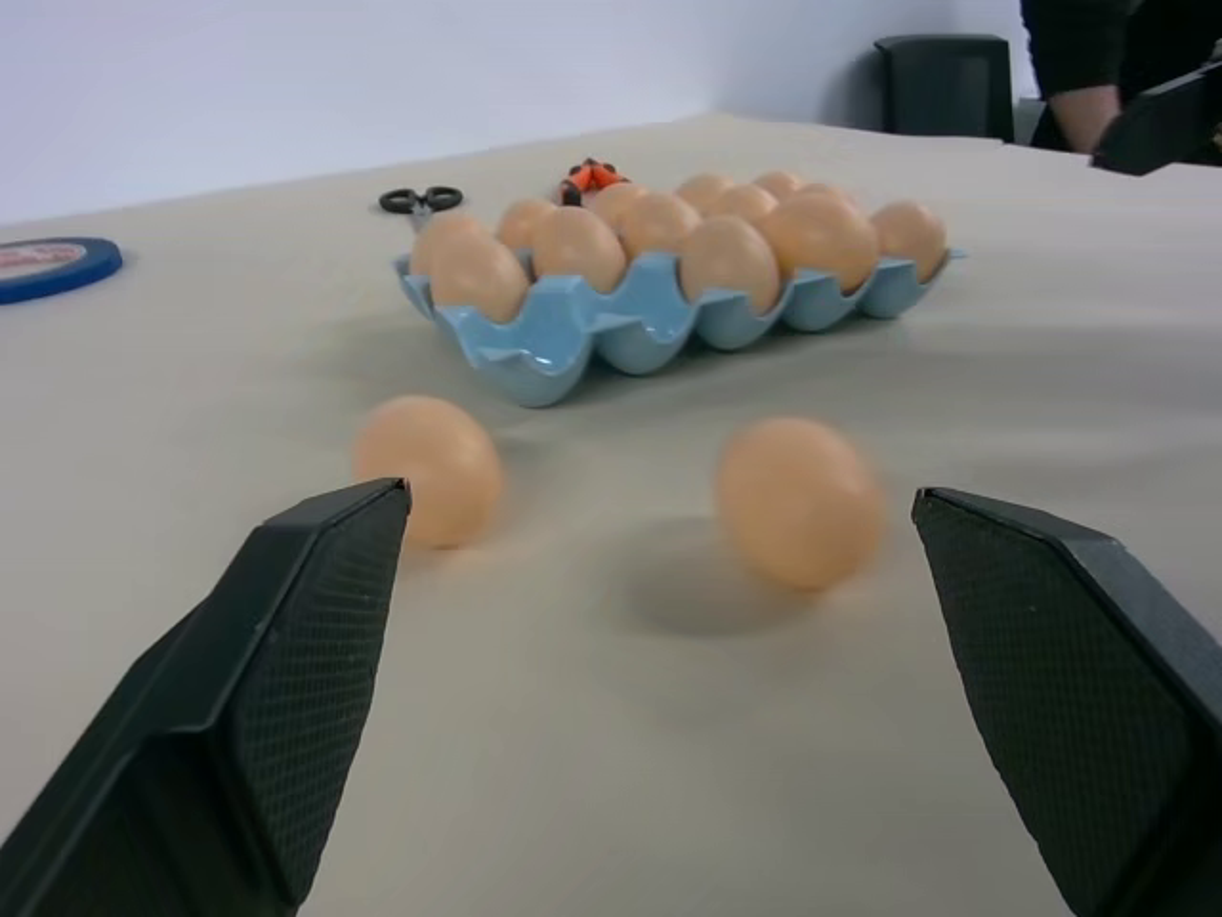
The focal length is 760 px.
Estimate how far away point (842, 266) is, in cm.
31.5
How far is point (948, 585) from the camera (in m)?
0.095
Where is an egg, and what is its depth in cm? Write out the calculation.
Pixel: (722, 256)
Edges: (681, 252), (777, 271)
Size in the image = sqrt((777 - 681)^2 + (271 - 252)^2) = 98 px
Actual size: about 4.1 cm
Distance from the camera = focal length * actual size / size in the image = 760 * 4.1 / 98 = 31.8 cm
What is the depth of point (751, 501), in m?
0.186
